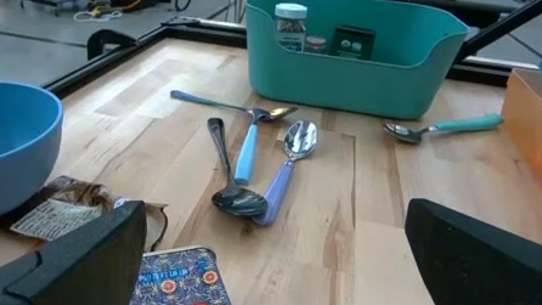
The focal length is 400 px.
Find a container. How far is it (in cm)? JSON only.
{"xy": [388, 86], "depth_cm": 48.2}
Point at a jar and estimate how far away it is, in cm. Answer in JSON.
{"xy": [291, 13], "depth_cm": 54.6}
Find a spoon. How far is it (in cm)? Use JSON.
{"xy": [242, 203], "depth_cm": 31.5}
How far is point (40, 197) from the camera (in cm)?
31.9
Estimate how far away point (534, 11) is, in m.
0.62
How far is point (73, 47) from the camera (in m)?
3.56
